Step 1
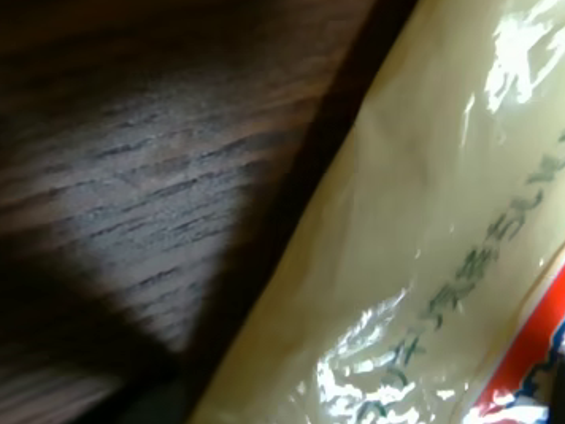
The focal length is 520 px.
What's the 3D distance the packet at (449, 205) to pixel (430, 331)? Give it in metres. 0.023 m
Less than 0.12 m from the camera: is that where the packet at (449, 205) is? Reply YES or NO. YES
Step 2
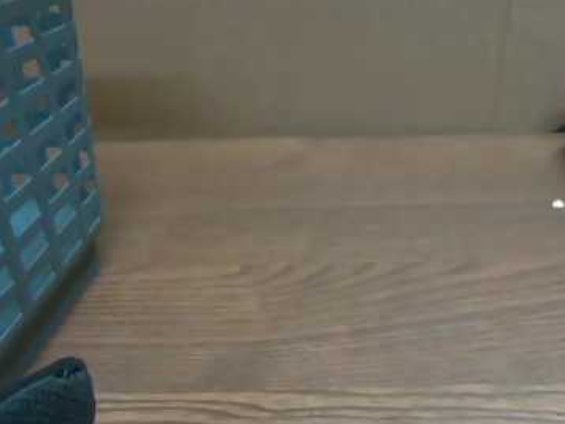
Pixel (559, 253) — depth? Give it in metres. 0.388 m
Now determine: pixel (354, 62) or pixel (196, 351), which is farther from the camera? pixel (354, 62)
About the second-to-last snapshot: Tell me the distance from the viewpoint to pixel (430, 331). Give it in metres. 0.085 m
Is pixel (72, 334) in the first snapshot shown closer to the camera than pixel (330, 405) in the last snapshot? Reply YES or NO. YES
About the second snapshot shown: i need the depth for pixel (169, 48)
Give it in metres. 0.609 m
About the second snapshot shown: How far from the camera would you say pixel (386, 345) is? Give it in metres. 0.329 m
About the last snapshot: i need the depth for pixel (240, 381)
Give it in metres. 0.320 m
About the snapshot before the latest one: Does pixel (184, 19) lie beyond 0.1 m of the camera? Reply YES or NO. NO
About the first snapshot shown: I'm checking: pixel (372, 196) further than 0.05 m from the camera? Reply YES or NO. YES
